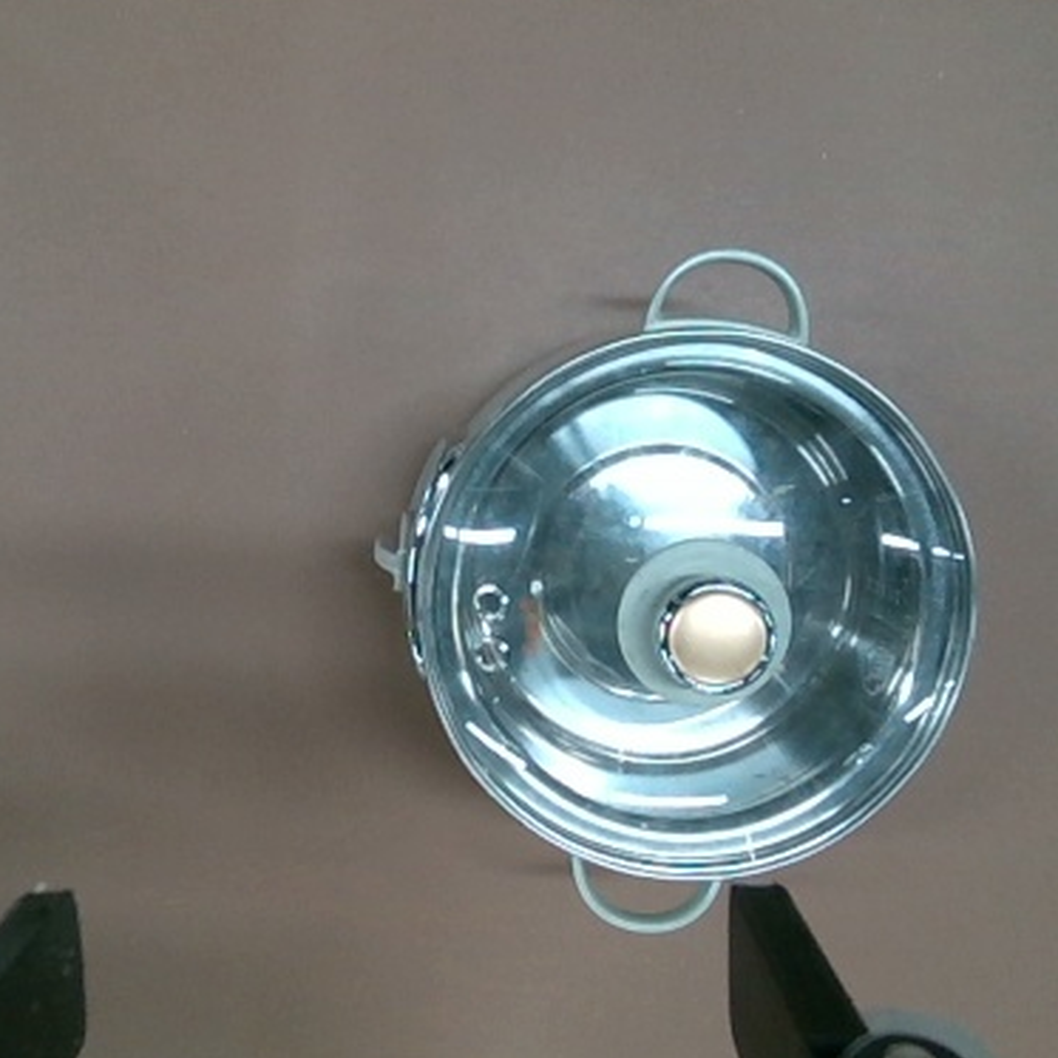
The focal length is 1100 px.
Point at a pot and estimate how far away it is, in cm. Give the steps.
Pixel: (682, 565)
Opposite edges: (466, 764), (918, 436)
Span in the image = √((918 - 466)² + (764 - 436)²) = 558 px
True span ≈ 24.1 cm
Depth = focal length · true span / span in the image = 1100 · 24.1 / 558 = 47.5 cm
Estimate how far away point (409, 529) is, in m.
0.51
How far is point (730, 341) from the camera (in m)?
0.47
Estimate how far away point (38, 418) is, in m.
0.60
